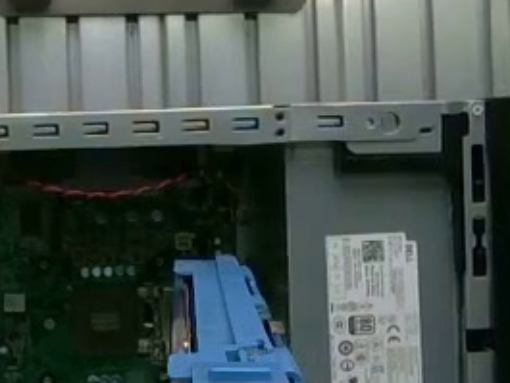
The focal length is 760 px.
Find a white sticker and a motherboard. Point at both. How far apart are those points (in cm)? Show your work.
White sticker: pixel (372, 268), depth ≈ 35.4 cm
Motherboard: pixel (18, 291), depth ≈ 49.1 cm
Offset across the image ≈ 19.6 cm
Depth offset = 49.1 - 35.4 = 13.7 cm
Total distance = √(offset across the image² + depth offset²) = √(19.6² + 13.7²) = 23.9 cm
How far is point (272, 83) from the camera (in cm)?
51.2
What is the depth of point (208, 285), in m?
0.218
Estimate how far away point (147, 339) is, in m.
0.492
